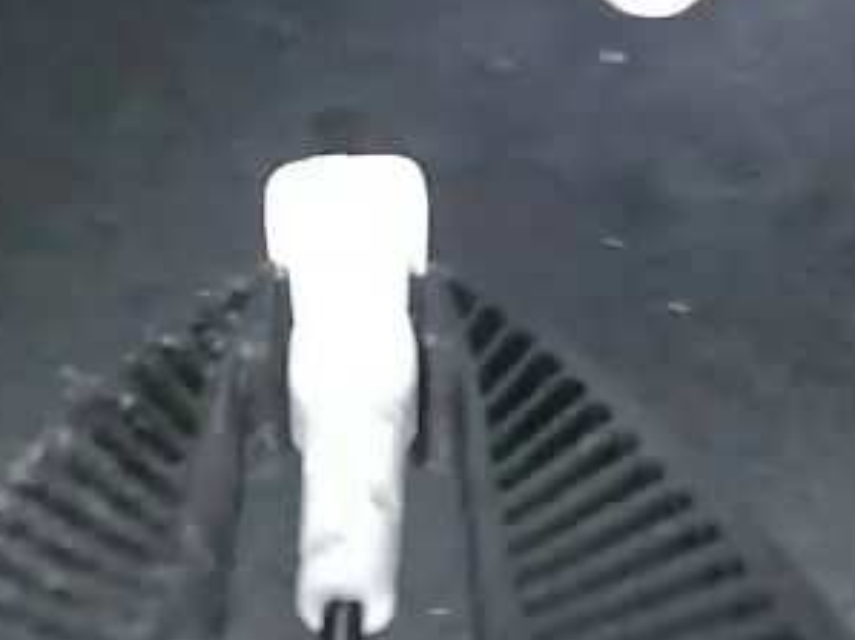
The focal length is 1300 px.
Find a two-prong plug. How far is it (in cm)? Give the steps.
Pixel: (348, 222)
Edge pixels: (347, 156), (347, 598)
Size in the image = 598 − 156 = 442 px
Physical size ≈ 4.2 cm
Depth = focal length × physical size ÷ size in the image = 1300 × 4.2 ÷ 442 = 12.4 cm
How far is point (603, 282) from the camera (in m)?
0.155
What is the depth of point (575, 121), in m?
0.146
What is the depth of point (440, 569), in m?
0.173
